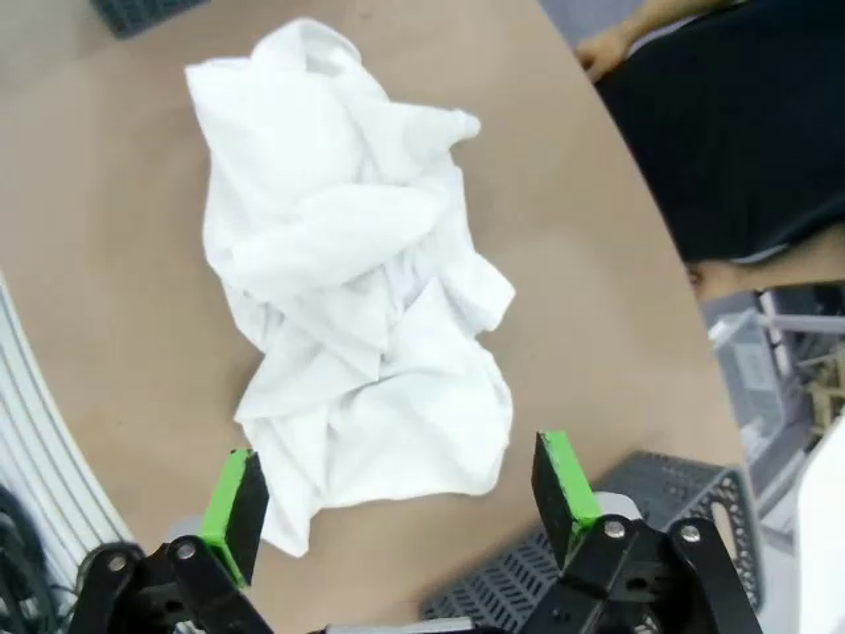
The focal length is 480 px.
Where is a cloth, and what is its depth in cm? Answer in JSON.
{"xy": [359, 284], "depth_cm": 32.4}
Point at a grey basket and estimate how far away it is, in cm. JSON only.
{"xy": [670, 489], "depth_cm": 35.0}
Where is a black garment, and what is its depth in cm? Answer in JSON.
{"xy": [726, 106], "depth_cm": 42.3}
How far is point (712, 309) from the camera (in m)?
1.533
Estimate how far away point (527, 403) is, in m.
0.414
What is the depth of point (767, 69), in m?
0.356
